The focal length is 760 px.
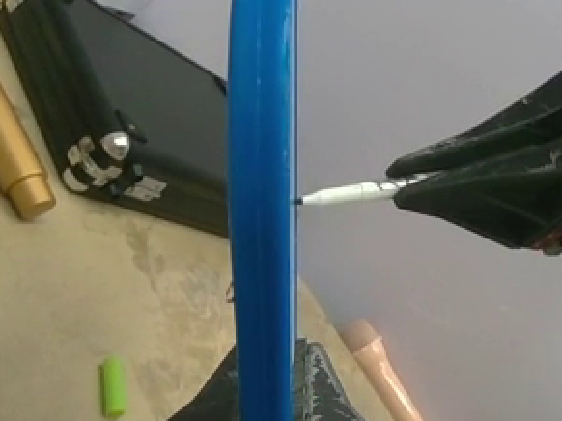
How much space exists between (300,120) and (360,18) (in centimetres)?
14.1

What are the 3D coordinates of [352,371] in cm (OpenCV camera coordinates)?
(8.0, 18.0, 83.4)

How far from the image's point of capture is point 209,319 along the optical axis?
647 mm

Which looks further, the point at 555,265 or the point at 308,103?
the point at 308,103

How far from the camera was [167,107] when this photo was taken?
686 millimetres

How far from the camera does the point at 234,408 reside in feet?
0.337

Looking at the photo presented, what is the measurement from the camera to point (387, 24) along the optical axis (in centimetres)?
88.9

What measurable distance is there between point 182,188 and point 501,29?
0.424 metres

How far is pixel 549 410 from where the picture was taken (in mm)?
821

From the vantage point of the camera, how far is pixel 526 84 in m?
0.829

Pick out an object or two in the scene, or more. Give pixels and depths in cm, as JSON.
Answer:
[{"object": "black case", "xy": [111, 105], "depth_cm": 59.4}, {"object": "marker", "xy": [350, 192], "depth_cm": 36.2}, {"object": "beige cylinder", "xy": [394, 396], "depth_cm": 85.6}]

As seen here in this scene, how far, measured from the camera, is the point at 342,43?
2.983 ft

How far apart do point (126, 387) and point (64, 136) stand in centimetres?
21.0

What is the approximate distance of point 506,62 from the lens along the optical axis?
83.8 cm

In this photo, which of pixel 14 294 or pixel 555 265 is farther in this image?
pixel 555 265

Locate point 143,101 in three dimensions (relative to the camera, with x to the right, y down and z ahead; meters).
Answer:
(-0.116, -0.093, 0.653)

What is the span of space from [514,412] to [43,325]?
570 millimetres

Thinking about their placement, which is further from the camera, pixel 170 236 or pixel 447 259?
pixel 447 259
